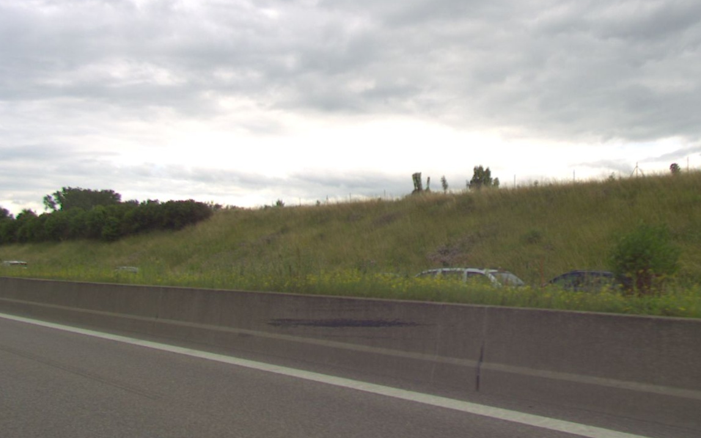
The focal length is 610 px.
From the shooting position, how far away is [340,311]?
8.23 metres

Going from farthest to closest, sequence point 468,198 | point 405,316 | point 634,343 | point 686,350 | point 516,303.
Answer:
1. point 468,198
2. point 405,316
3. point 516,303
4. point 634,343
5. point 686,350

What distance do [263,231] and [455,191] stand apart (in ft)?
87.7

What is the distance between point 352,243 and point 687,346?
171ft

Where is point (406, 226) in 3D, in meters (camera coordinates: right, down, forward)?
(5.15, 0.69, 54.99)

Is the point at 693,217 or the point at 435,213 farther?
the point at 435,213

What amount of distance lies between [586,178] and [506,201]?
686 centimetres

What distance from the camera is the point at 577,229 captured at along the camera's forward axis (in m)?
41.1

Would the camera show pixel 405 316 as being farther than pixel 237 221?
No

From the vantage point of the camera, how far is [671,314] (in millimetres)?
5443

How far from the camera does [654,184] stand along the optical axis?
41507 millimetres

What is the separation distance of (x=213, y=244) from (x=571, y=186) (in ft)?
150

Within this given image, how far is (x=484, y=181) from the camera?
2471 inches

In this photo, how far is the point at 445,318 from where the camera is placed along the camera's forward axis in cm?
694

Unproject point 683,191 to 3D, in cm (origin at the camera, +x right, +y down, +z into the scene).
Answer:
(2250, -183, 3928)

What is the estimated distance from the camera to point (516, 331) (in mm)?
6247

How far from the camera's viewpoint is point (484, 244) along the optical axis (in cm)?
4535

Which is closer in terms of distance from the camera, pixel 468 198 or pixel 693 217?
pixel 693 217

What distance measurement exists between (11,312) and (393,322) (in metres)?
14.6

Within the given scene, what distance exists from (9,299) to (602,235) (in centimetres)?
3251

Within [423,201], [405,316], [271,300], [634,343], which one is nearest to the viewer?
[634,343]

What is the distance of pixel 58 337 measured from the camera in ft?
39.8

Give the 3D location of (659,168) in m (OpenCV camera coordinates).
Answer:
(22.56, -3.61, 42.61)
